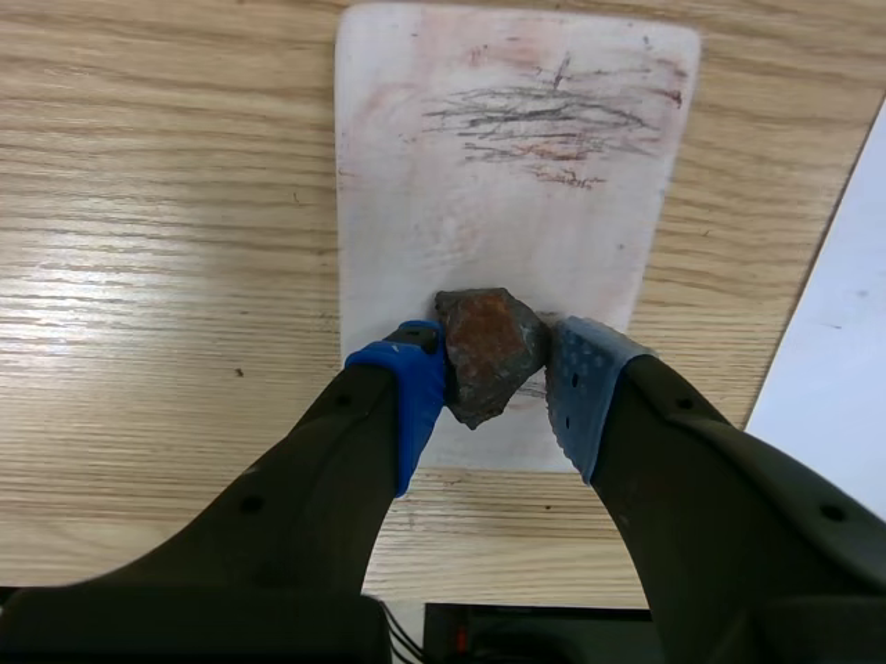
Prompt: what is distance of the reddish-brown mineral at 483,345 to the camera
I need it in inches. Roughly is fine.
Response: about 5 inches

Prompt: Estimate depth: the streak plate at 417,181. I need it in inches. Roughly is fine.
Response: about 4 inches

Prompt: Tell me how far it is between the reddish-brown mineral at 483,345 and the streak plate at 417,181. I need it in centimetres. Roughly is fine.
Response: about 4 centimetres

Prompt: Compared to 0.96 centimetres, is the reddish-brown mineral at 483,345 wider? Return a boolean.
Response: true

